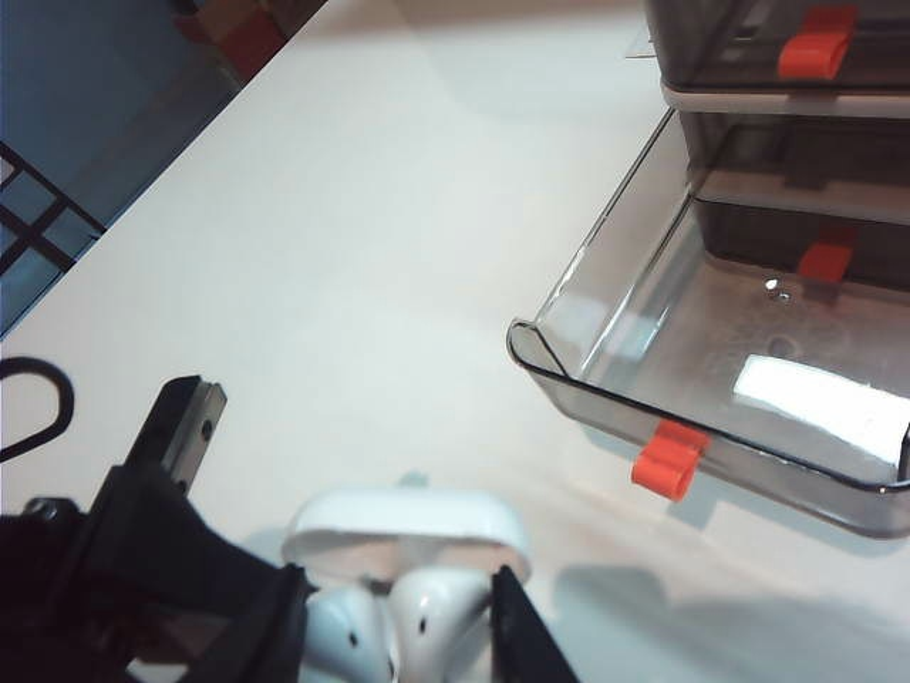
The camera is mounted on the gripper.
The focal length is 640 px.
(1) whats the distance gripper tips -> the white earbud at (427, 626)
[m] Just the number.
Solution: 0.010
